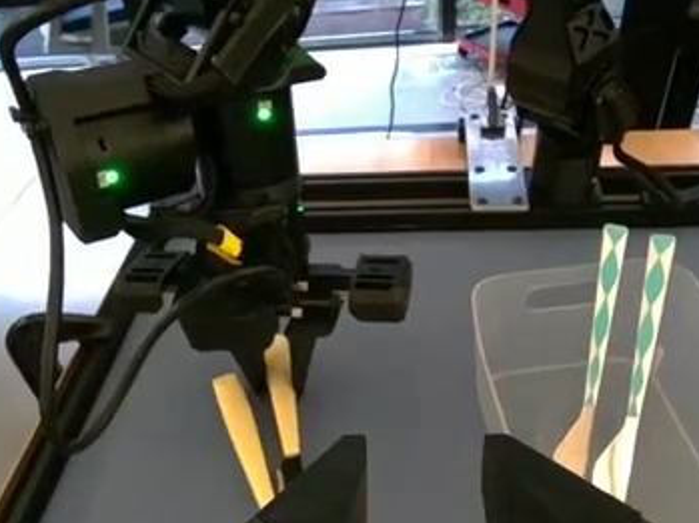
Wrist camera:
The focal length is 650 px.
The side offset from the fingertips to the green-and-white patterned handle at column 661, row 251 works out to 17 cm right.
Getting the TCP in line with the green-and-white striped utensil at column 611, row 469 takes 13 cm right and 13 cm down.
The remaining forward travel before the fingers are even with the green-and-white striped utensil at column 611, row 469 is 21 cm.
